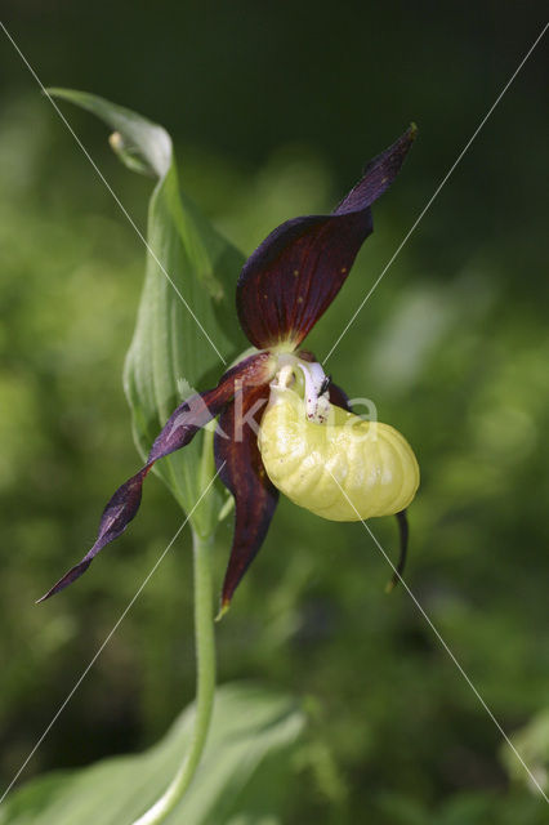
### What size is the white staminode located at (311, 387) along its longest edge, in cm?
close to 1.5 centimetres

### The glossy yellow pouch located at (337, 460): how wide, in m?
roughly 0.019 metres

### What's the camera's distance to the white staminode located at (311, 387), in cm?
Looks like 21.9 centimetres.

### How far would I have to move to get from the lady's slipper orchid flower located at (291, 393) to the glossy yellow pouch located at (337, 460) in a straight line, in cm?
They're about 2.1 centimetres apart.

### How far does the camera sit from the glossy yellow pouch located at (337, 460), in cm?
Around 20.6 centimetres.

